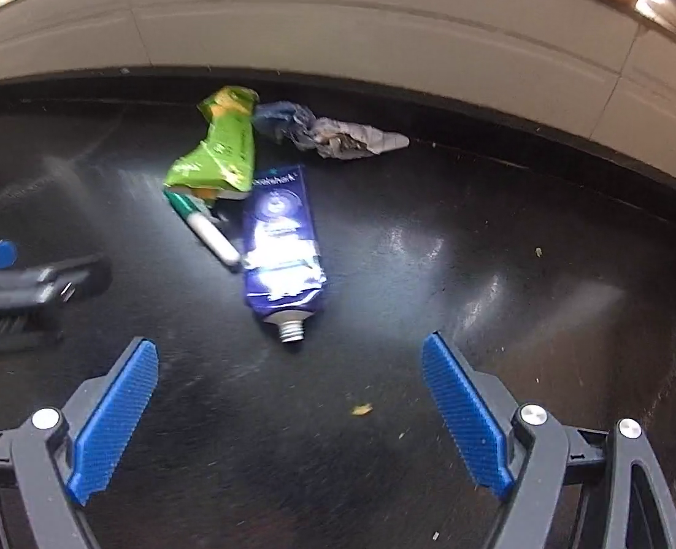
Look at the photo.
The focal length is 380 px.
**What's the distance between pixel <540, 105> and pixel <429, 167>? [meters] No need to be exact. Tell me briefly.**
Somewhere around 0.11 meters.

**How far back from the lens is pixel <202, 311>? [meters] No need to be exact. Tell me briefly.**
Estimated at 0.24 meters.

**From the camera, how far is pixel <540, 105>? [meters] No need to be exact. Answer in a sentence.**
It's about 0.24 meters away.

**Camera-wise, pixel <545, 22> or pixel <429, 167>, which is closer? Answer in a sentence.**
Pixel <545, 22> is in front.

